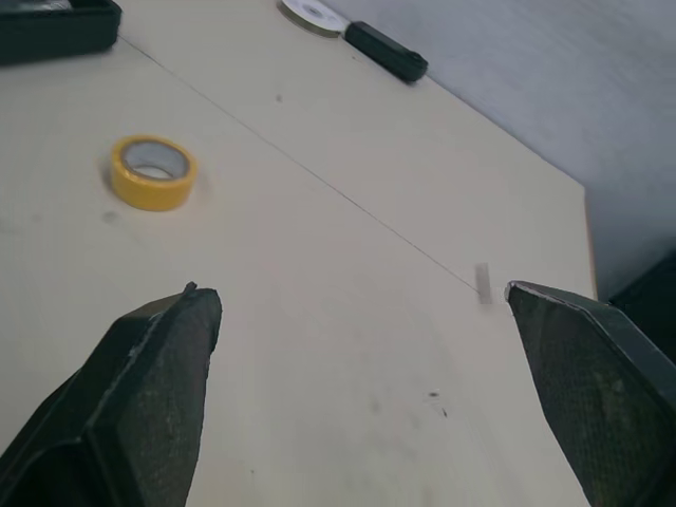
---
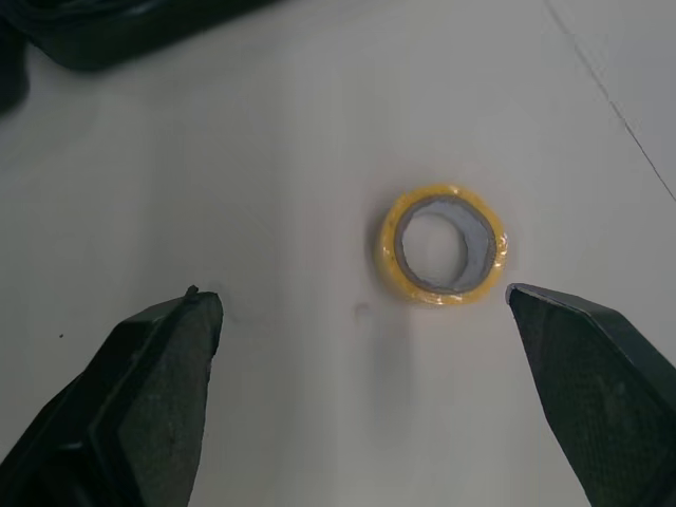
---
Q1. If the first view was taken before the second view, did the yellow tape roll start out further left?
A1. yes

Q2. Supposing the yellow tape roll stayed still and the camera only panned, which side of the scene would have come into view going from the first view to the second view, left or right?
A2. left

